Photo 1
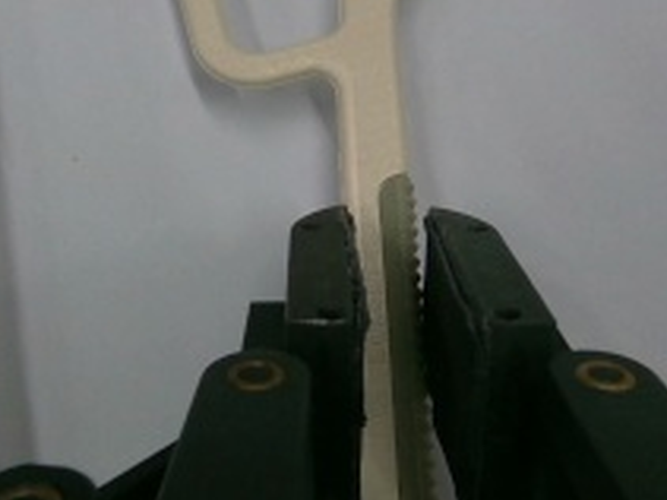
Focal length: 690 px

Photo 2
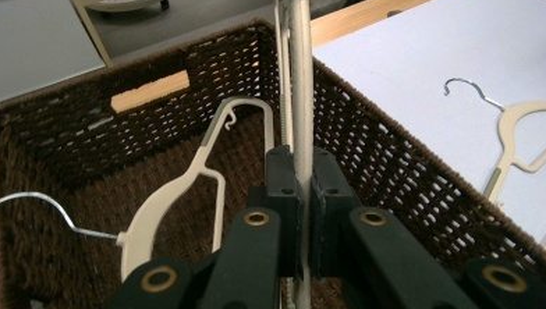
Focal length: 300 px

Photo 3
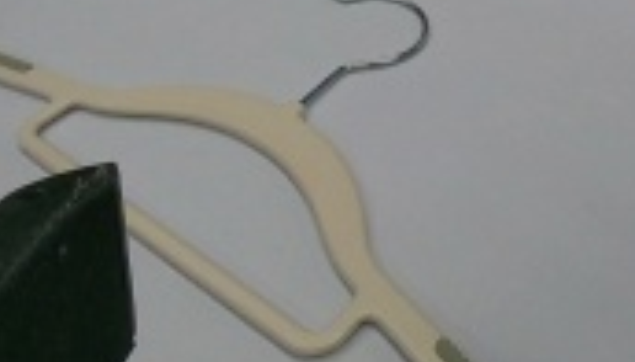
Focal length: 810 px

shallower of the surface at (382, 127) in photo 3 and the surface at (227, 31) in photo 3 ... The surface at (382, 127) in photo 3
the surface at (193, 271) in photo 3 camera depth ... 25.8 centimetres
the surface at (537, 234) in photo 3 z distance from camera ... 25.1 centimetres
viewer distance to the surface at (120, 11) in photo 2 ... 170.7 centimetres
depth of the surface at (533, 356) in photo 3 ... 22.4 centimetres
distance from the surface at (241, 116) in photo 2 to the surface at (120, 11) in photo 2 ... 175.0 centimetres
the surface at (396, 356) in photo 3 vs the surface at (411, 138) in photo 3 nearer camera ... The surface at (396, 356) in photo 3
